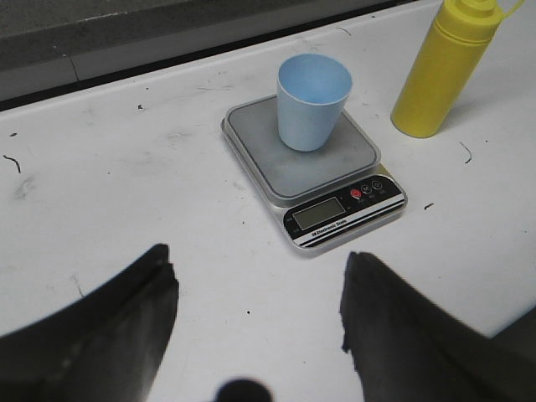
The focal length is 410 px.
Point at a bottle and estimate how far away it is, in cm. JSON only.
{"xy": [464, 27], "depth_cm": 41.1}
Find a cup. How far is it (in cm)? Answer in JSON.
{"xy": [313, 81], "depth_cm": 44.3}
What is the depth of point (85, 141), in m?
0.49
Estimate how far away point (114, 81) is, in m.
0.59
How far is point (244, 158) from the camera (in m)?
0.46
